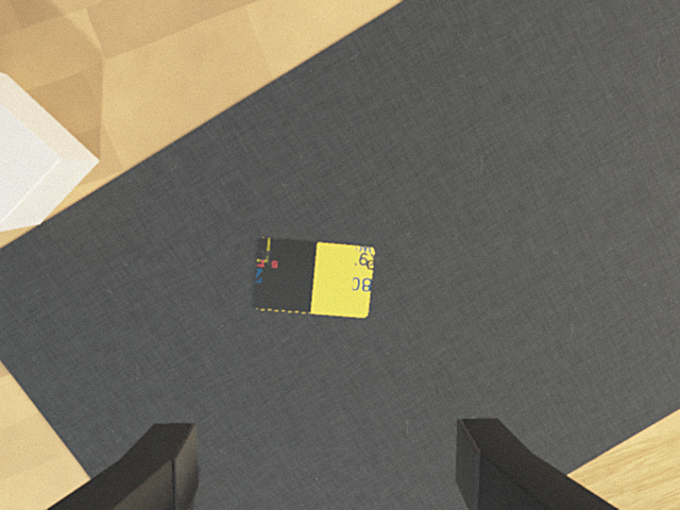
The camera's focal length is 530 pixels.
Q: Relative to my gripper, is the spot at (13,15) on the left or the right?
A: Left.
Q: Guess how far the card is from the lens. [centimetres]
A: Approximately 39.6 cm.
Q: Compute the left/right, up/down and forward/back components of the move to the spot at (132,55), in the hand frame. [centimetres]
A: Left: 13.3 cm; up: 15.1 cm; forward: 26.6 cm.
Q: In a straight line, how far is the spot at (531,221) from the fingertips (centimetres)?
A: Approximately 32.0 cm.
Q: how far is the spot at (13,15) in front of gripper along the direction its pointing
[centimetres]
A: Approximately 26.2 cm.
